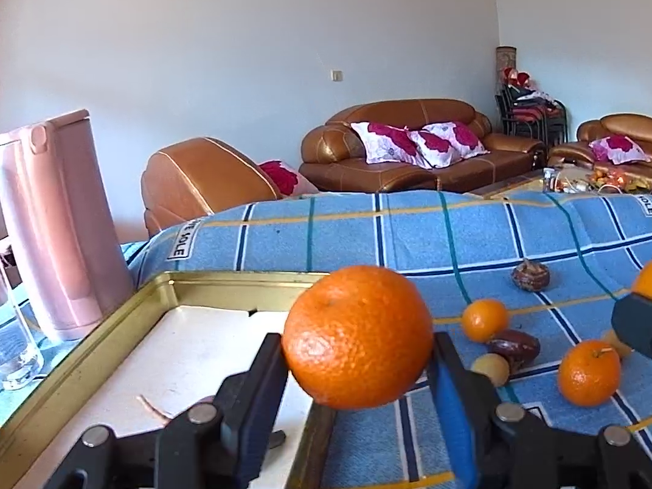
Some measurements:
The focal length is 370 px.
### If the pink kettle had to be moved to sit on the centre marker, should it go left or right?
Right

### Seen from the camera, in which direction would pushing the pink kettle sideways never bring it nearer to the orange at (359, 336): right or left?
Left

### Sorting objects by depth in ascending order, with depth measured from the camera, which comes first, the orange at (359, 336) or the pink kettle?
The orange

### A robot reported the pink kettle as the more distant object compared with the orange at (359, 336). Was that report accurate?
Yes

